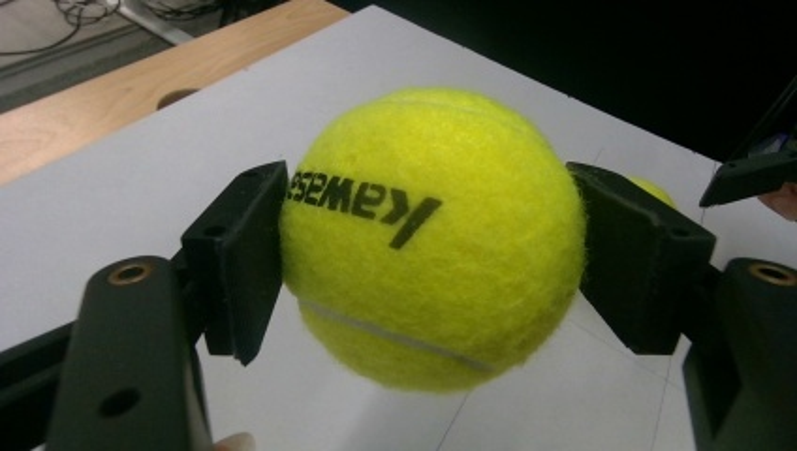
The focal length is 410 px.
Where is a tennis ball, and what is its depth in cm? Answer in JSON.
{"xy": [433, 220], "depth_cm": 7.5}
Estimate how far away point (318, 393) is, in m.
0.204
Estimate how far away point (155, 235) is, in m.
0.245
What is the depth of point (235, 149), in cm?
30.1
